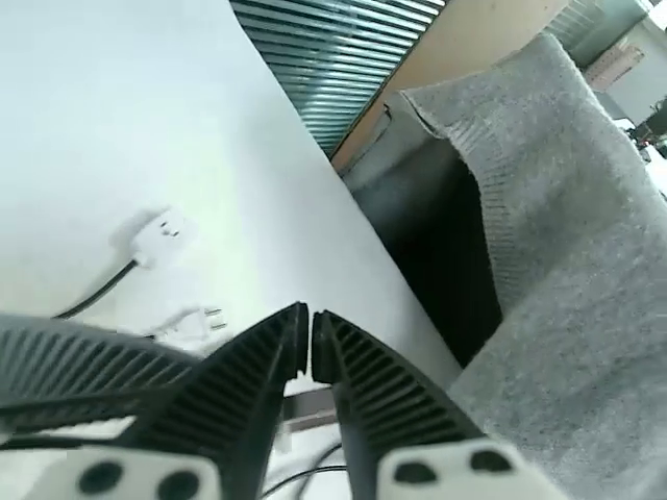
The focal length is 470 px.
please estimate depth for the white outlet socket at (156, 234)
Report lengths in inches. Digits only.
Answer:
15.2
please estimate depth for the small plug at (195, 321)
Report lengths in inches. Digits only.
Answer:
14.3
please estimate depth for the surface at (346, 361)
Report lengths in inches. Digits only.
Answer:
4.1
please estimate depth for the surface at (44, 401)
Report lengths in inches. Digits only.
Answer:
4.5
please estimate depth for the surface at (221, 121)
Report lengths in inches. Digits only.
Answer:
19.6
please estimate depth for the surface at (401, 327)
Report lengths in inches. Digits only.
Answer:
18.5
What distance is the surface at (404, 418) from the camera at in inches? Digits only.
Answer:
3.4
